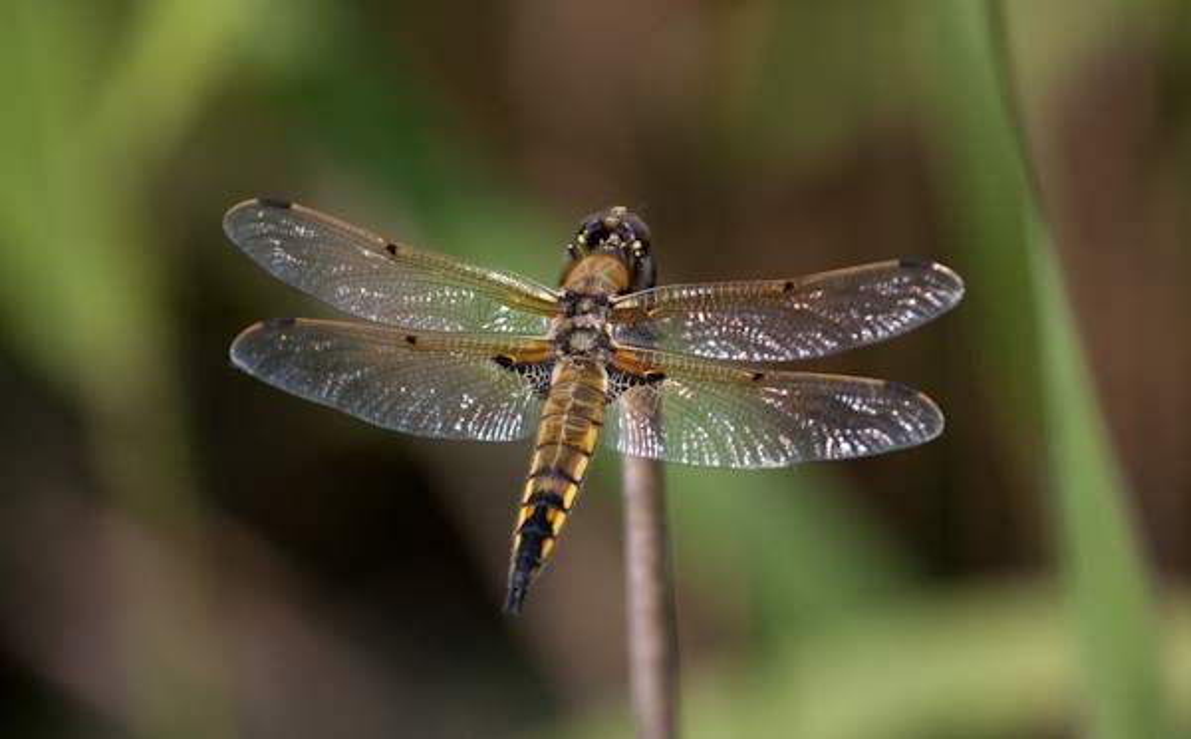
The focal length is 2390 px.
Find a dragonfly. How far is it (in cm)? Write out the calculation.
Pixel: (588, 354)
Endpoints: (249, 330), (939, 414)
Size in pixels = √((939 − 249)² + (414 − 330)²) = 695 px
Actual size ≈ 7.0 cm
Distance from the camera = focal length × actual size / size in pixels = 2390 × 7.0 / 695 = 24.1 cm
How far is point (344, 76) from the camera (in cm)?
27.3
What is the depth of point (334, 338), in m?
0.24
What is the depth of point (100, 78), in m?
0.26
